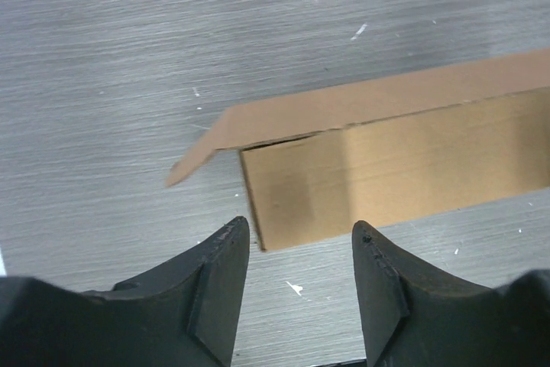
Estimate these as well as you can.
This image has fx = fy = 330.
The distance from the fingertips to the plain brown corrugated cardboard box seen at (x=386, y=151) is 7 cm.
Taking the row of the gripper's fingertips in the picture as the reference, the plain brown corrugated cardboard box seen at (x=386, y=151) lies above it.
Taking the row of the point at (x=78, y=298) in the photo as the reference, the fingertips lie above it.
